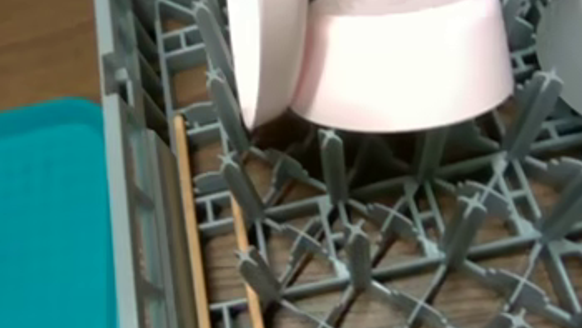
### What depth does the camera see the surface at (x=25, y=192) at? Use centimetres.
38.8 centimeters

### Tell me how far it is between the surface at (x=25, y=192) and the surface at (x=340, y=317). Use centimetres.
24.9 centimeters

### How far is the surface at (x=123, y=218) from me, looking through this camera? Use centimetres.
25.6 centimeters

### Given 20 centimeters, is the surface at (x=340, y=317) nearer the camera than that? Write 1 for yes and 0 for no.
0

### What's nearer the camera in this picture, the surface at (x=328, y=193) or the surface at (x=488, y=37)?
The surface at (x=488, y=37)

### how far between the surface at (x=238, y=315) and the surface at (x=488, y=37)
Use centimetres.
20.4 centimeters

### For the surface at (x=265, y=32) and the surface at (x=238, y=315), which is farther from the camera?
The surface at (x=238, y=315)

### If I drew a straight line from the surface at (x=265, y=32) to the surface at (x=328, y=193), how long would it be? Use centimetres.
12.3 centimeters

